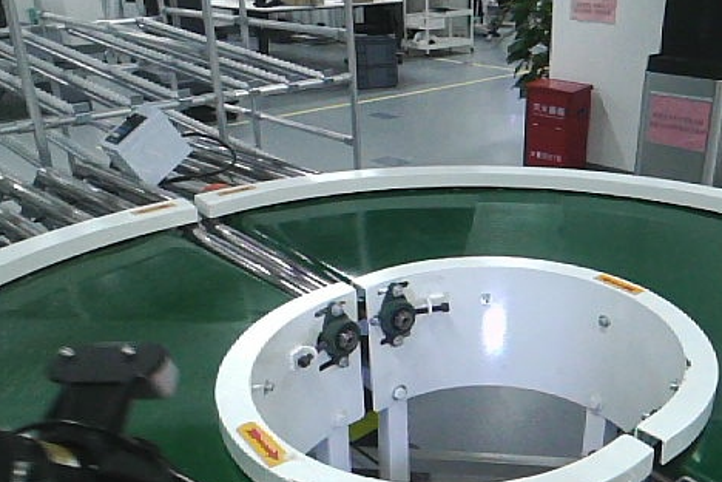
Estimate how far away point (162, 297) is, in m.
1.236
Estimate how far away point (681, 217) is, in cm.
159.8
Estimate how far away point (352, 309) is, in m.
1.146
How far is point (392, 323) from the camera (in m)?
1.188
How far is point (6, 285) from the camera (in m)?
1.228
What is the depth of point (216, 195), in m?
1.599
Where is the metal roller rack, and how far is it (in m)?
(218, 48), 2.418 m
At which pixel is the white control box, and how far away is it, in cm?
(147, 142), 187.3 cm
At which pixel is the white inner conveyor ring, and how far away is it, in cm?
(298, 380), 109.2 cm
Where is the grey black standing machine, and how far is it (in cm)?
(688, 136), 328.1 cm
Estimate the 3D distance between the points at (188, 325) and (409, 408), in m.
0.383
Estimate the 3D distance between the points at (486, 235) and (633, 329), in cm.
44.8
